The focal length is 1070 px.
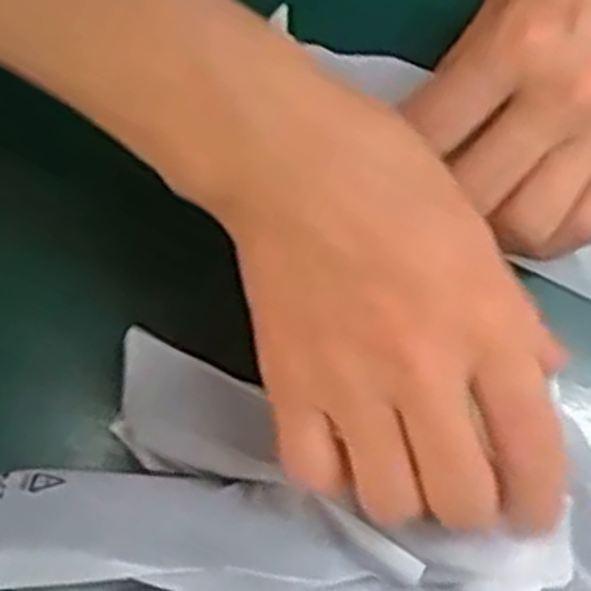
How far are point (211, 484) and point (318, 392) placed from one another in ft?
0.218

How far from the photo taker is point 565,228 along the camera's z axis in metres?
0.349

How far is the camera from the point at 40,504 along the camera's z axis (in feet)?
1.078

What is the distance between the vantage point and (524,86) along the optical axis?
13.02 inches

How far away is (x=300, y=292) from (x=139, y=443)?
9.0 centimetres

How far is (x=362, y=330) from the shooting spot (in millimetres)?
291

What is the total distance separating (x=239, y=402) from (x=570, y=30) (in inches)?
6.03

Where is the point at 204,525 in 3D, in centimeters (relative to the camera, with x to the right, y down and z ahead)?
(-2.8, 7.2, 33.0)

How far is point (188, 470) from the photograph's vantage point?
1.141 feet

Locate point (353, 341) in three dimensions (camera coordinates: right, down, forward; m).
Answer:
(0.016, 0.013, 0.291)

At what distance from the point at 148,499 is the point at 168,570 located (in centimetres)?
2.4

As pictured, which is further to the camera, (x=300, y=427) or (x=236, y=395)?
(x=236, y=395)

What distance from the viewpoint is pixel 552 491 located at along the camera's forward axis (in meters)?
0.305

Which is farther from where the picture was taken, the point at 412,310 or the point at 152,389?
the point at 152,389

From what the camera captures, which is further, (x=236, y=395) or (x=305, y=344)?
(x=236, y=395)

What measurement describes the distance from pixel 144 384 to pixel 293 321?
0.076 metres

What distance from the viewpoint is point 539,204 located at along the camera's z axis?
1.123 feet

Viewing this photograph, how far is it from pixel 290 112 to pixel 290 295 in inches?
1.97

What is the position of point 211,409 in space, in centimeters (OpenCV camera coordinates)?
(-2.7, 3.7, 34.7)

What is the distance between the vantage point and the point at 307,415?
29.7 cm

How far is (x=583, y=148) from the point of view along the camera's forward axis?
0.339 metres
